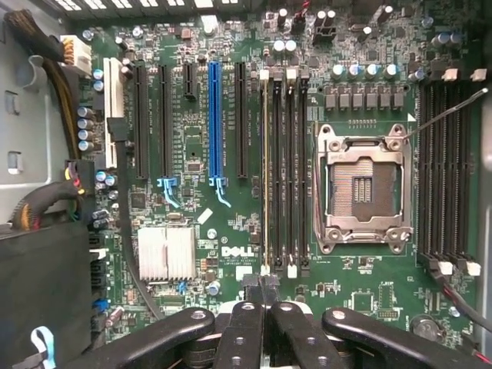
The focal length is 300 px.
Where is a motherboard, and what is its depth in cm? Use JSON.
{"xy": [280, 161], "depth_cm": 24.2}
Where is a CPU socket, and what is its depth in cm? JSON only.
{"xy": [363, 173], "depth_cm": 23.9}
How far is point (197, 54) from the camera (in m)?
0.245
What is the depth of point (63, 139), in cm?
24.3
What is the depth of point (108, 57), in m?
0.248
